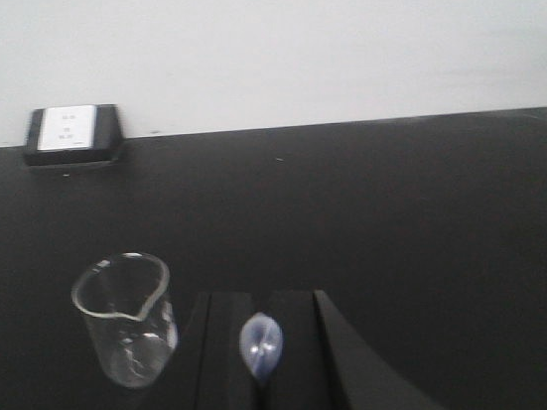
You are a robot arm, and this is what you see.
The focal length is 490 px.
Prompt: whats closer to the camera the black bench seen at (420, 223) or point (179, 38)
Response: the black bench seen at (420, 223)

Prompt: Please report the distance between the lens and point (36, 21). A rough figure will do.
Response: 0.78 m

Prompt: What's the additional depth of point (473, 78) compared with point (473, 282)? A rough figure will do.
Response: 0.34 m

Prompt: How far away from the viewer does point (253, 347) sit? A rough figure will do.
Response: 0.10 m

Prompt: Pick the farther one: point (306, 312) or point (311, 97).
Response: point (311, 97)

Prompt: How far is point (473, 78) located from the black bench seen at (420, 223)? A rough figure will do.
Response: 0.38 m

